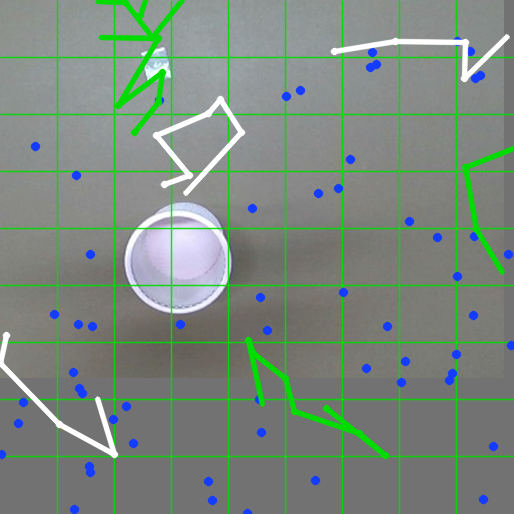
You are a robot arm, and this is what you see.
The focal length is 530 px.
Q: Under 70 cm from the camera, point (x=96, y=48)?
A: yep
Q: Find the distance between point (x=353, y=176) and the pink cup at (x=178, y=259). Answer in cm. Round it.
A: 19
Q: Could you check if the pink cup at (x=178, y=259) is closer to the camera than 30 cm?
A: nope
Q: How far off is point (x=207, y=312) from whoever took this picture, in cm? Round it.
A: 54
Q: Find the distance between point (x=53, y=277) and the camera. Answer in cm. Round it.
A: 52
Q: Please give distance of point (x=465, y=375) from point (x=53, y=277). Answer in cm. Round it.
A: 45
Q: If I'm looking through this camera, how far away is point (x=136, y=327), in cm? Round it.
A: 53
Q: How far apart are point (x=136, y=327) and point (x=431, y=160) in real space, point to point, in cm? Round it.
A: 35
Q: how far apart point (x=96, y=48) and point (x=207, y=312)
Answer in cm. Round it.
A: 29
